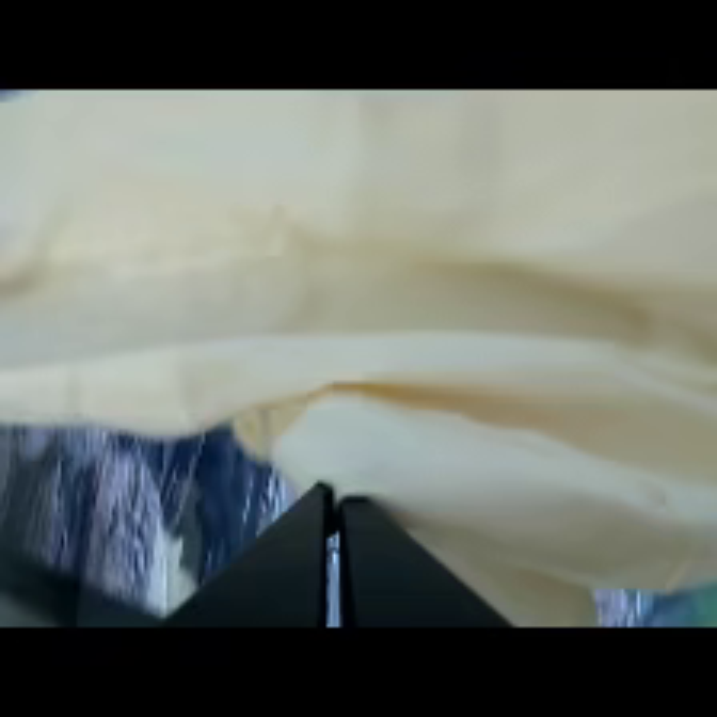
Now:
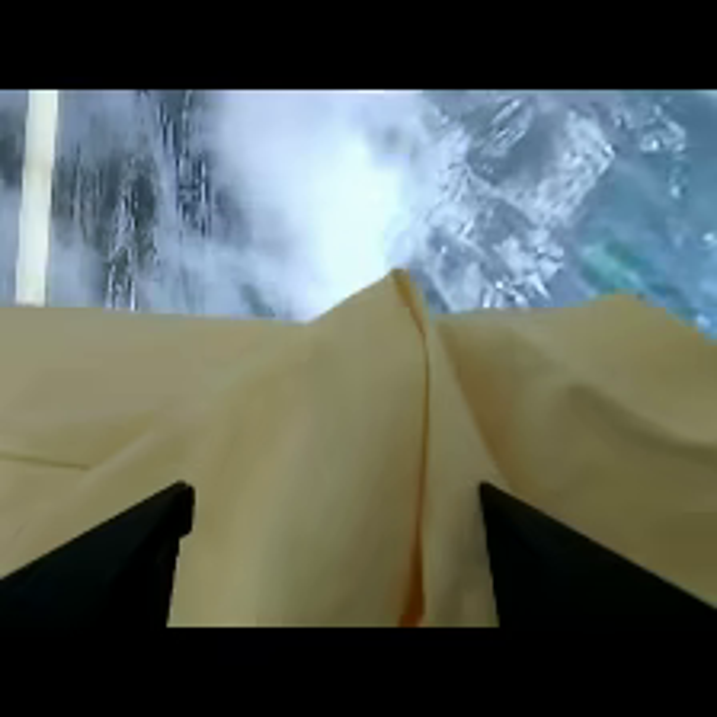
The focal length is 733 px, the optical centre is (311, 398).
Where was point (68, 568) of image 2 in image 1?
on the gripper
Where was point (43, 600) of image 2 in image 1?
on the gripper
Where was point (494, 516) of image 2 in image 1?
on the gripper
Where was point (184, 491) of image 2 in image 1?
on the gripper
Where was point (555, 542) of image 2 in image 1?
on the gripper
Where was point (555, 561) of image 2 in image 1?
on the gripper
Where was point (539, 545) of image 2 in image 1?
on the gripper
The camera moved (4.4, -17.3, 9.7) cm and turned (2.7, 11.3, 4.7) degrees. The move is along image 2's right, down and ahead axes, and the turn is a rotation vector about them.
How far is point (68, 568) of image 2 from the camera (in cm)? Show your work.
Match in image 1: it moves with the camera, so can't triangulate
Depth ≈ 11.9 cm
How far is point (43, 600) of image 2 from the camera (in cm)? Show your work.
Match in image 1: it moves with the camera, so can't triangulate
Depth ≈ 10.9 cm
